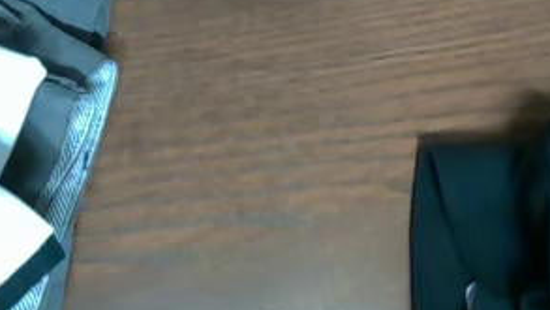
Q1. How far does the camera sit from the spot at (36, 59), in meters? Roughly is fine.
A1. 0.33 meters.

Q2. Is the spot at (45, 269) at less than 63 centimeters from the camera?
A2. Yes.

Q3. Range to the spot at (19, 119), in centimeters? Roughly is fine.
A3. 29 centimeters.

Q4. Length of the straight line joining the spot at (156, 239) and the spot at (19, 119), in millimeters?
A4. 113 millimeters.

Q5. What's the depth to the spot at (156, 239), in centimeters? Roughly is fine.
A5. 37 centimeters.

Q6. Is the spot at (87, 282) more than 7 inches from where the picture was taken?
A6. Yes.

